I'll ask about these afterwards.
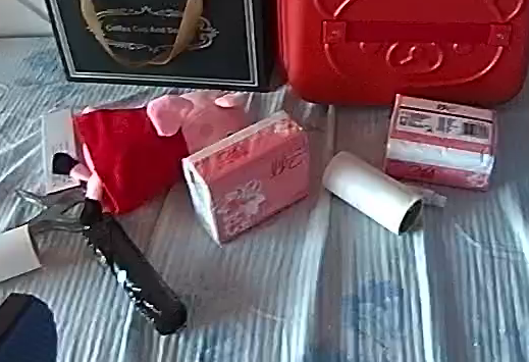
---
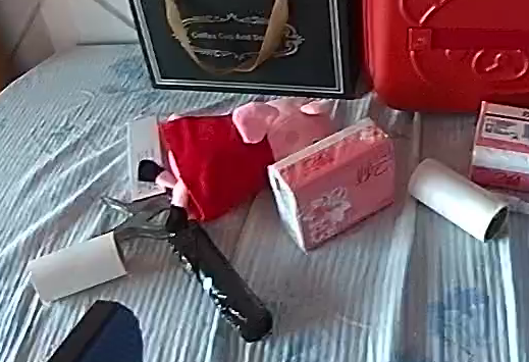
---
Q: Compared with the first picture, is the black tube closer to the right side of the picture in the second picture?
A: yes
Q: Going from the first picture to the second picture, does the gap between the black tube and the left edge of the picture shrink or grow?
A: grow
